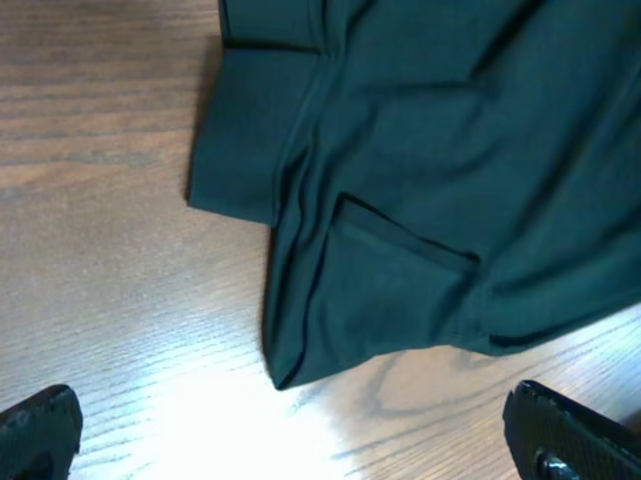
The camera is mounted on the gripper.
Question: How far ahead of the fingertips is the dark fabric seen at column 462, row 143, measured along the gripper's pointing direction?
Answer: The dark fabric seen at column 462, row 143 is 0.313 meters ahead.

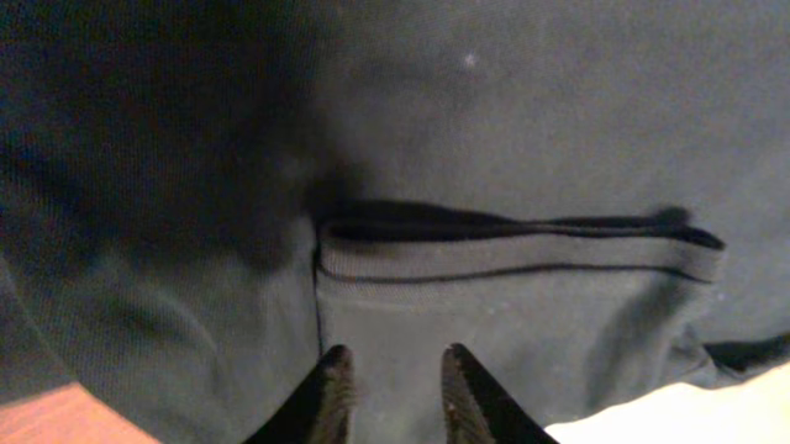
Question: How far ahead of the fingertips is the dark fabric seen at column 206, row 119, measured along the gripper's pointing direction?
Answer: The dark fabric seen at column 206, row 119 is 0.043 meters ahead.

